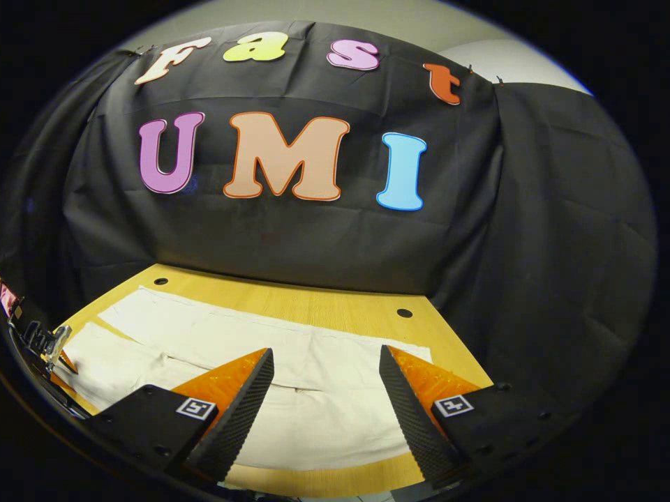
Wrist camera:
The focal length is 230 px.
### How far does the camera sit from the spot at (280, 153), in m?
roughly 0.595 meters

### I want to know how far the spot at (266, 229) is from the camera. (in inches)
roughly 26.6 inches

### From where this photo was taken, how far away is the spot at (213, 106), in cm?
roughly 49.0 centimeters

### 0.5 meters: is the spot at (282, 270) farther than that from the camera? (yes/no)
yes

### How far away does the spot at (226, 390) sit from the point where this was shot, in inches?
roughly 3.3 inches

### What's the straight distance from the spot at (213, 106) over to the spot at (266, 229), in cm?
roughly 51.5 centimeters

